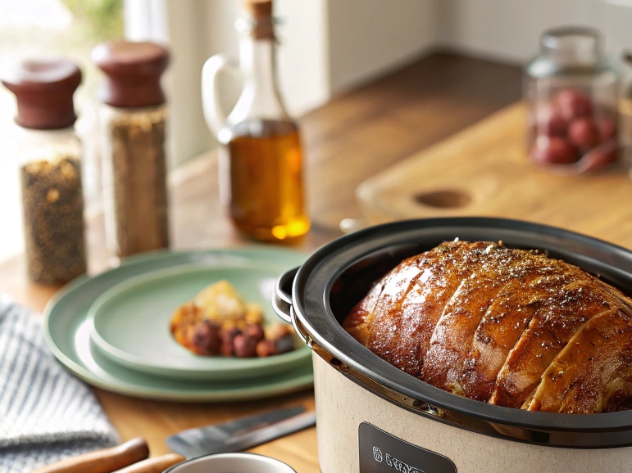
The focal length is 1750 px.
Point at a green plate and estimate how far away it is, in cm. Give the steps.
Position in the image: (144, 385)
Edges: (43, 330), (306, 352)
Size in pixels = sqrt((306 - 43)**2 + (352 - 330)**2) = 264 px
Physical size ~ 23.7 cm
Depth = focal length * physical size / size in pixels = 1750 * 23.7 / 264 = 157.1 cm
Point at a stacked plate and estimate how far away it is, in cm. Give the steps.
Position in the image: (144, 340)
Edges: (43, 325), (308, 350)
Size in pixels = sqrt((308 - 43)**2 + (350 - 325)**2) = 266 px
Physical size ~ 24.1 cm
Depth = focal length * physical size / size in pixels = 1750 * 24.1 / 266 = 158.6 cm
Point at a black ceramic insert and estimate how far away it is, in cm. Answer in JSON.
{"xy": [597, 257], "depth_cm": 130.8}
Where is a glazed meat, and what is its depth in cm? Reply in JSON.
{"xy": [520, 333], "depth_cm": 119.6}
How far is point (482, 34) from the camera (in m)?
2.36
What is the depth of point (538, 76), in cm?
191.5
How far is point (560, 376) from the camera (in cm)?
117.4
